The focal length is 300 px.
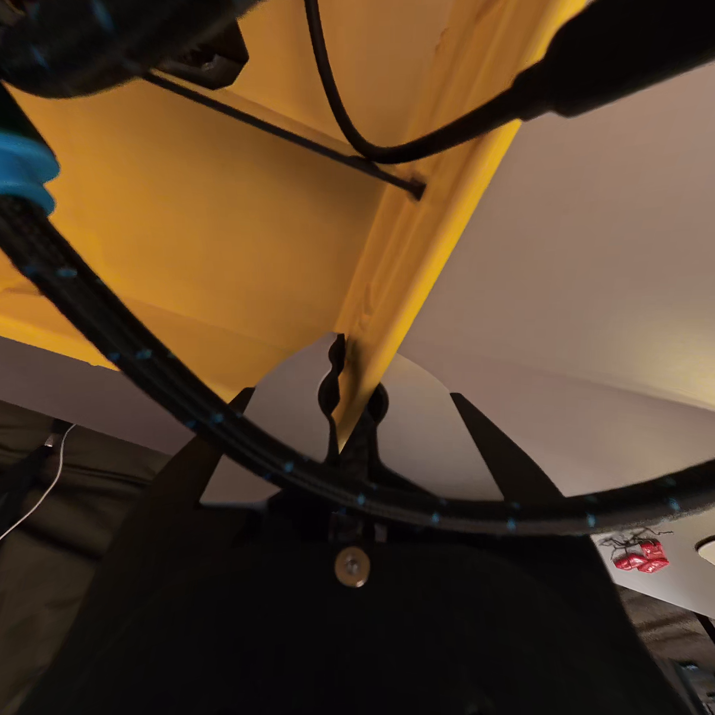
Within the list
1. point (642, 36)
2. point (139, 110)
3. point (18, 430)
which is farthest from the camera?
point (18, 430)

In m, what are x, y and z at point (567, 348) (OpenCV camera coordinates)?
(0.141, -0.006, 0.202)

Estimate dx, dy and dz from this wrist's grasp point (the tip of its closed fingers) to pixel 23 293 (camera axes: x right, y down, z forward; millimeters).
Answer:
(-193, -31, 29)

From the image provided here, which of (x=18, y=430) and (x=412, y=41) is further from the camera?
(x=18, y=430)

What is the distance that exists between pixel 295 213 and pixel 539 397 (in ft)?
0.700

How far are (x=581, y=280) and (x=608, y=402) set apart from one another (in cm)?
10.9

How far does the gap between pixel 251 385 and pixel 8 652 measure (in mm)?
387

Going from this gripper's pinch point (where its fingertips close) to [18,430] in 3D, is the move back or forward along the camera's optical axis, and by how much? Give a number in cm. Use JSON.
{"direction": "forward", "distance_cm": 18.9}

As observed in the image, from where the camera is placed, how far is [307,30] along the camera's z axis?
0.127 meters

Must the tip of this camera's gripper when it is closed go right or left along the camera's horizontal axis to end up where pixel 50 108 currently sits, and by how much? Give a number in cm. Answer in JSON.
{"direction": "left", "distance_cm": 14.8}

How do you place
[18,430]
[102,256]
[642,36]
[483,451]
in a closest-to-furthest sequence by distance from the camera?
1. [642,36]
2. [483,451]
3. [102,256]
4. [18,430]

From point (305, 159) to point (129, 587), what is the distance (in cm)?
17.2

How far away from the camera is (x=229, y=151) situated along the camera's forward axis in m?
0.153

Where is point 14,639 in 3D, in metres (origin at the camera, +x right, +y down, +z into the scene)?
(-0.332, 0.273, 0.291)

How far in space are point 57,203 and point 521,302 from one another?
0.279m

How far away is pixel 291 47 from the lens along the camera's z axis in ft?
0.427

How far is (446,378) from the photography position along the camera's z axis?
225mm

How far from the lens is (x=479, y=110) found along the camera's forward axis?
0.063 m

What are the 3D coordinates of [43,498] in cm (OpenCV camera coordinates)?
(-34.9, 15.6, 33.4)

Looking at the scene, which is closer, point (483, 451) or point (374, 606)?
point (374, 606)

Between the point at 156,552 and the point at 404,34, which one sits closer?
the point at 156,552

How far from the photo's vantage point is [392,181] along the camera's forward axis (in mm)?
95

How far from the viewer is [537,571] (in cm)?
5.3

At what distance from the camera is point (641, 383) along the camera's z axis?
212 mm

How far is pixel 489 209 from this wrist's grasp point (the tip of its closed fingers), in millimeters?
102

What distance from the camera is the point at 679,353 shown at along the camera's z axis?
0.196 m

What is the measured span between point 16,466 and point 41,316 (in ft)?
0.937
